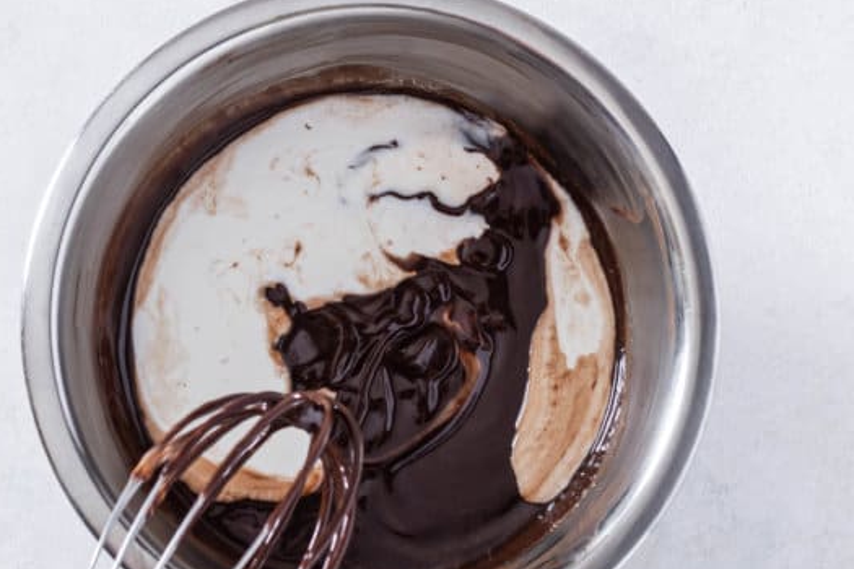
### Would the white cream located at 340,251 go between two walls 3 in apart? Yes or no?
no

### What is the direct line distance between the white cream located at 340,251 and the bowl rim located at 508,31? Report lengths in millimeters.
85 mm

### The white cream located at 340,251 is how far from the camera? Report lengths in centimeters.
64.9 cm

